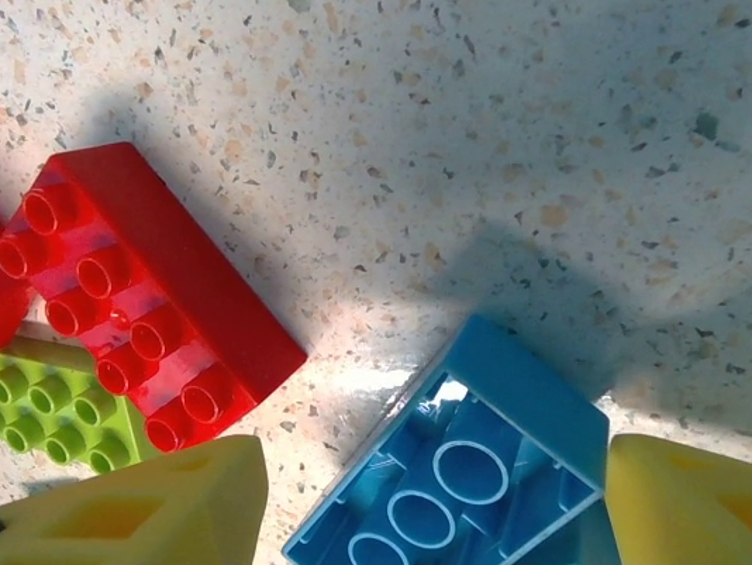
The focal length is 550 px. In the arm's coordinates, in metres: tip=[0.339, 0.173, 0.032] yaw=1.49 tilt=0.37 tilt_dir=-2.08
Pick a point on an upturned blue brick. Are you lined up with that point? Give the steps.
Upturned blue brick: at (459, 462)
Going straight down, the gripper lands at: (440, 450)
Error right in the image ≈ 0.002 m
Error up in the image ≈ -0.004 m
Image right, in the arm's axes = (cos(yaw), sin(yaw)) = (cos(1.49), sin(1.49)) = (0.081, 0.997)
Image up, in the arm's axes = (-sin(yaw), cos(yaw)) = (-0.997, 0.081)
Move = error right × image right + error up × image up = 0.002 × (0.081, 0.997) + (-0.004) × (-0.997, 0.081) = (0.004, 0.002) m
New position = tip + move = (0.339, 0.173) + (0.004, 0.002) = (0.343, 0.175) m
Length of the move = √(0.004² + 0.002²) = 0.004 m
Lined up (within 0.02 m)? 0.004 < 0.02, so yes
